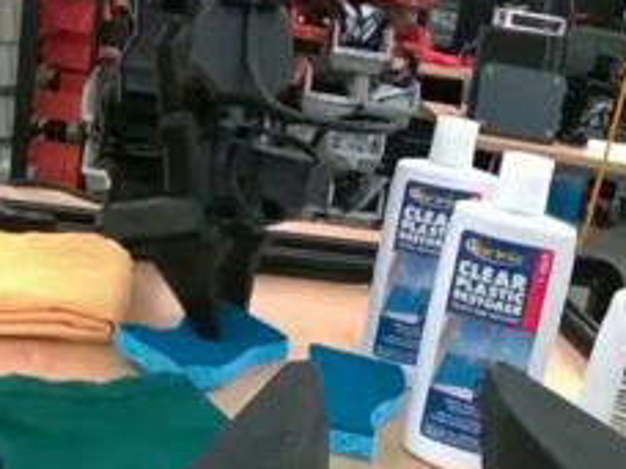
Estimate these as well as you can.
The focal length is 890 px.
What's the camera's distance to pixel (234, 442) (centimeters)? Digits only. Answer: 8
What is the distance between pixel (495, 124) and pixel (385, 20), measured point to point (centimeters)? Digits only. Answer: 41
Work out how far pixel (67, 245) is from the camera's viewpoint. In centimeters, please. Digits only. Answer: 67
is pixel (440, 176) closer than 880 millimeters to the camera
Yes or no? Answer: yes
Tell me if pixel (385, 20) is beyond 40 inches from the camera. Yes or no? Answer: yes
